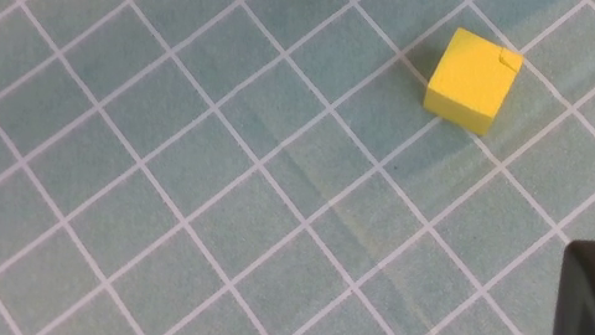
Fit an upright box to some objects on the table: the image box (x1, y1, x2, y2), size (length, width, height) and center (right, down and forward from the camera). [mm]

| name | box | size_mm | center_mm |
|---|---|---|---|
| yellow cube | [424, 29, 523, 135] | [38, 35, 34] | [86, -40, 370] |

